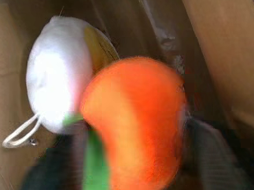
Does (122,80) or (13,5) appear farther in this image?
(13,5)

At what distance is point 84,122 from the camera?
0.100 m

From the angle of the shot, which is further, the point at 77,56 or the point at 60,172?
the point at 77,56

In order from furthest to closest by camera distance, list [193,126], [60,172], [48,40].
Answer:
[48,40]
[193,126]
[60,172]

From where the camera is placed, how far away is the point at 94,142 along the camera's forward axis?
9.8cm

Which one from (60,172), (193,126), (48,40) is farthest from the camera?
(48,40)

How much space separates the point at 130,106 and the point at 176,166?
35 millimetres

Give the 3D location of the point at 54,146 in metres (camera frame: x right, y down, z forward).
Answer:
(-0.025, 0.018, 0.078)

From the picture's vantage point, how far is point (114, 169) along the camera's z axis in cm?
9.5

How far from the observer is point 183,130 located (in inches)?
3.98

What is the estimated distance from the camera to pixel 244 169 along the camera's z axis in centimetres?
6.5

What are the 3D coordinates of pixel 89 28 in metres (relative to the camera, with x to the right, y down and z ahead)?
(-0.025, -0.045, 0.153)

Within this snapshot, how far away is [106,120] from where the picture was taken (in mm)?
95

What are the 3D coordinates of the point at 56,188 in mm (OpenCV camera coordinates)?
(-20, 26, 62)

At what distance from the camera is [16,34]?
0.153 metres

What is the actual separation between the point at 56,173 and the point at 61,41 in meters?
0.083

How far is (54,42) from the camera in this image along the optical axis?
12.7 cm

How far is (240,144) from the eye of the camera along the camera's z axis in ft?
0.234

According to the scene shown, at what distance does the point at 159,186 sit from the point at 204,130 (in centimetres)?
3.2

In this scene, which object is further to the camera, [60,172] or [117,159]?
[117,159]
